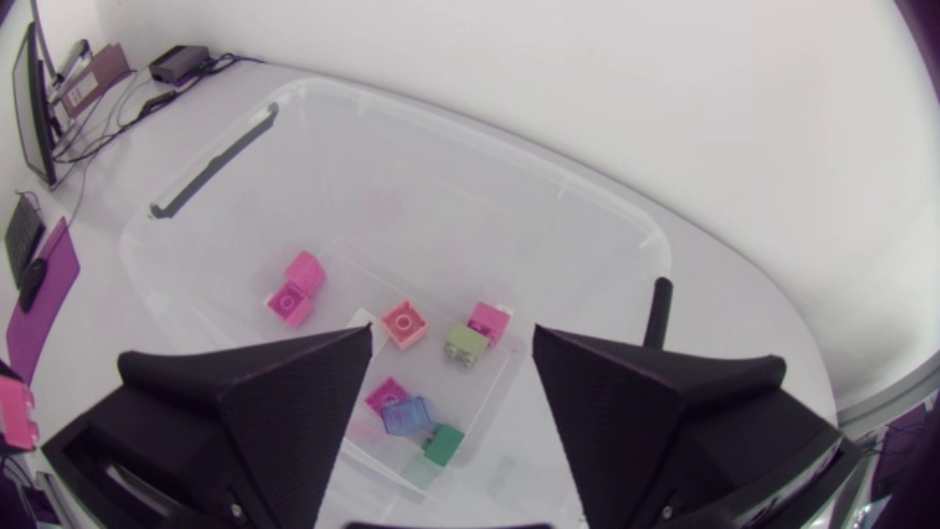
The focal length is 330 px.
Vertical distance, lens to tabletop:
297 mm
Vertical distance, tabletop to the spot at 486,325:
32 mm
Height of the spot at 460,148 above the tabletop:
167 mm
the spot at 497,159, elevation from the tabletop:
170 mm
